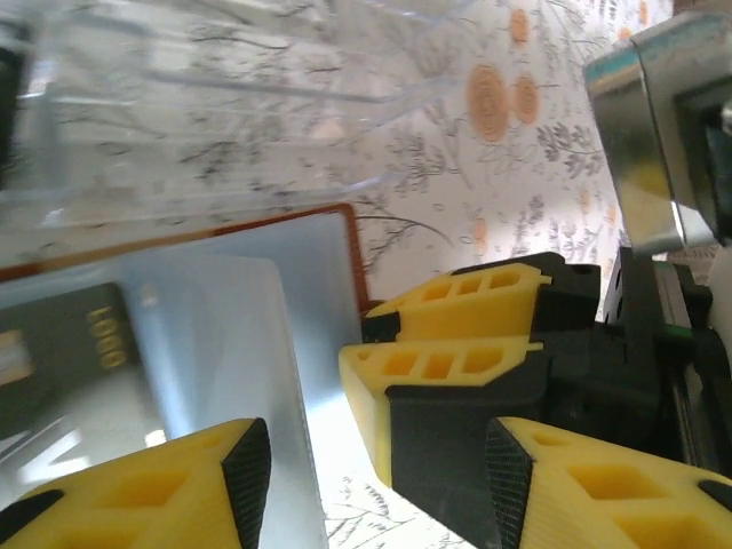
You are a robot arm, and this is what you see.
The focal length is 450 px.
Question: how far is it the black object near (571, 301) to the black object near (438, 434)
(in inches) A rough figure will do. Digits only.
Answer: 2

